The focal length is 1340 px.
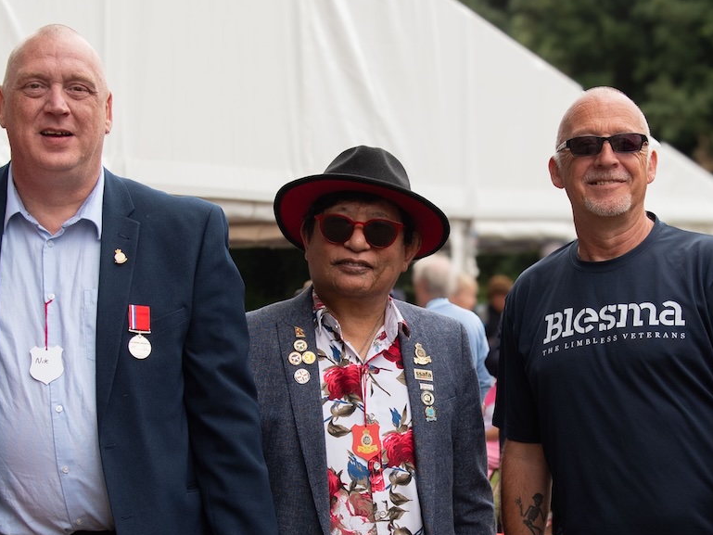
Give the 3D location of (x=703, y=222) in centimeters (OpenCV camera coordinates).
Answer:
(243, -32, 935)

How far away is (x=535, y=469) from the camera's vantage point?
3089 mm

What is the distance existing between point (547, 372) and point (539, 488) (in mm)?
325

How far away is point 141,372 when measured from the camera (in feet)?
8.56

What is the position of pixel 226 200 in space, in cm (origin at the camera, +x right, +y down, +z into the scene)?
(-63, -32, 651)

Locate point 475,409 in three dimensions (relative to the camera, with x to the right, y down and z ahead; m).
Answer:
(0.27, 0.33, 3.09)

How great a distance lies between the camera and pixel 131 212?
8.96 feet

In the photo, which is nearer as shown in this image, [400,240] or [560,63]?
[400,240]

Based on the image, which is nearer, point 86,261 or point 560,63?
point 86,261

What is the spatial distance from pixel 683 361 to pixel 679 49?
24.0 meters

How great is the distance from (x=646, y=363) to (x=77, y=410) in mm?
1158

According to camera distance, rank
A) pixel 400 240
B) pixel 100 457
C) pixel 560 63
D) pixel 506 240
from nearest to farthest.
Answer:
pixel 100 457, pixel 400 240, pixel 506 240, pixel 560 63

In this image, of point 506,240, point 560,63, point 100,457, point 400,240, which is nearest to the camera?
point 100,457

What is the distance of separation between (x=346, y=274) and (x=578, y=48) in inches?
949

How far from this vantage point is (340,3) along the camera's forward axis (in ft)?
23.4

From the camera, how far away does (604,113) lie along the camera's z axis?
298 cm

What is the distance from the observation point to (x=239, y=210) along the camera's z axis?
6585 millimetres

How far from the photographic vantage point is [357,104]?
7.24 meters

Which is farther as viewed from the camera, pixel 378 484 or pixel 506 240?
pixel 506 240

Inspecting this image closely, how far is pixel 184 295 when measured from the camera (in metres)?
2.70

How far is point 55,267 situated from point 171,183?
370cm

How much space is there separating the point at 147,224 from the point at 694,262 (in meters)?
1.16

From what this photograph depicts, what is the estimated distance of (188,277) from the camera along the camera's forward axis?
2.71 m
